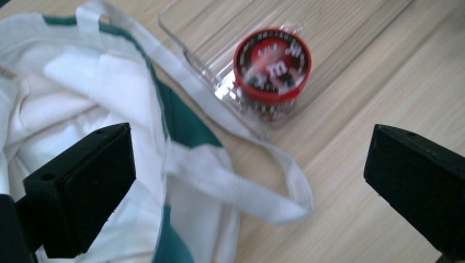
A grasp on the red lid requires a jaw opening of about 6.2 cm.
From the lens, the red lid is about 19.4 cm away.
